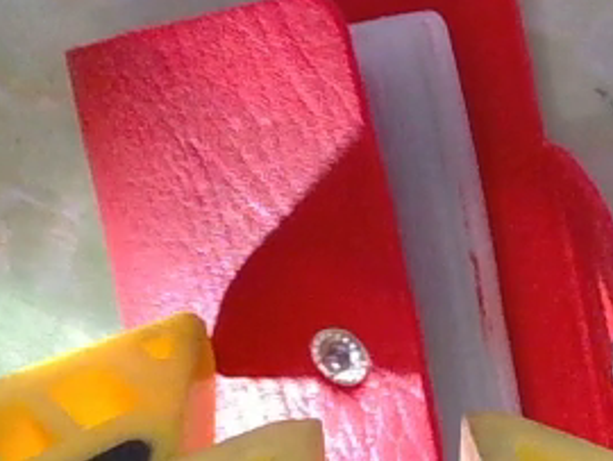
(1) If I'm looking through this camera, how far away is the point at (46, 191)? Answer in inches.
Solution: 7.5 inches
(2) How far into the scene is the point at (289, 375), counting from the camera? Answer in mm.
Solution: 139 millimetres
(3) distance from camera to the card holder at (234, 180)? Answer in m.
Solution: 0.136 metres
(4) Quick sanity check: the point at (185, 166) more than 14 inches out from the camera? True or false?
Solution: false
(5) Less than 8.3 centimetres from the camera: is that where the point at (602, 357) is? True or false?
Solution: false
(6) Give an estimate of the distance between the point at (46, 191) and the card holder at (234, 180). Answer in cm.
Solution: 6.9 centimetres
